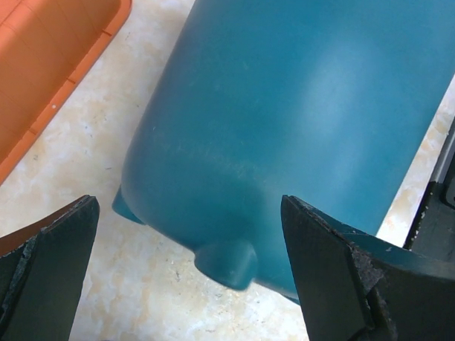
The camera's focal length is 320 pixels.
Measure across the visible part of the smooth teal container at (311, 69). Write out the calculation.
Actual size ≈ 17.4 cm
Edges: (179, 38), (410, 161)
Apparent size = √((410 − 179)² + (161 − 38)²) = 262 px
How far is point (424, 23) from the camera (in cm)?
19.2
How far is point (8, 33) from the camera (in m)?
0.287
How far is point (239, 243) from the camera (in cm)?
17.8
